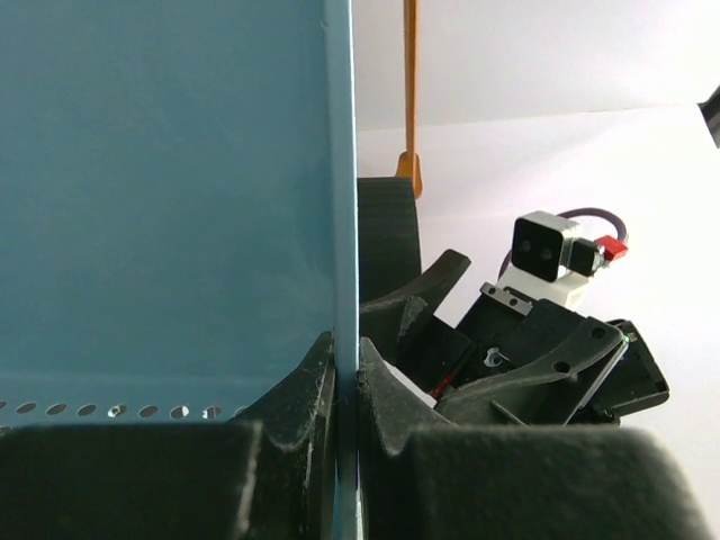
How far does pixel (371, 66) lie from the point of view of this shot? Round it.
It's 88 centimeters away.

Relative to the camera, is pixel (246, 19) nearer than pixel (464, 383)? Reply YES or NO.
YES

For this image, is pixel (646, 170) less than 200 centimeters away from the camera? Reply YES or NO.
YES

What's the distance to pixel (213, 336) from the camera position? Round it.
Close to 20 centimeters.

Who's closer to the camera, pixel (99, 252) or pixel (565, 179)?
Pixel (99, 252) is nearer.

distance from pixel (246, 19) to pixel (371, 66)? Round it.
It's about 79 centimeters.

